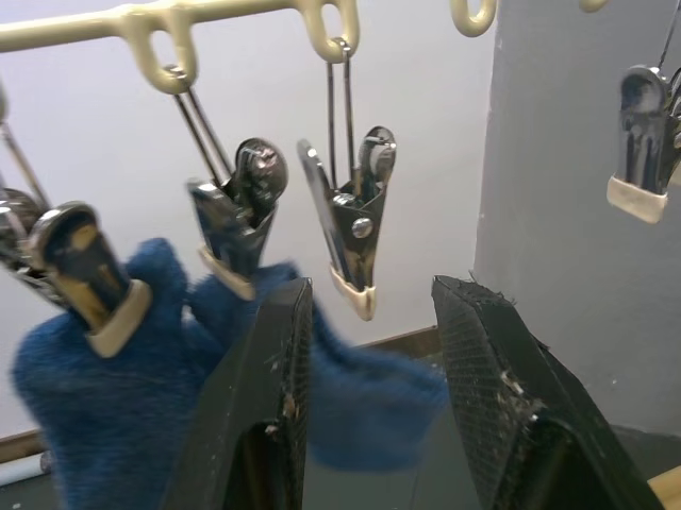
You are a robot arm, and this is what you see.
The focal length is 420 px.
The camera is separated from the spot at <461, 284> by 9.9 cm.
The estimated depth of the spot at <286, 371> from the camera is 6.9 cm.
As the crow flies, the spot at <461, 284> to the spot at <449, 370> is 2.0 cm.
The distance from the camera to the spot at <449, 370> is 9.6 cm.
In camera coordinates, the spot at <259, 330> has a depth of 7.7 cm.
The distance from the camera to the spot at <533, 423> is 6.0 cm.
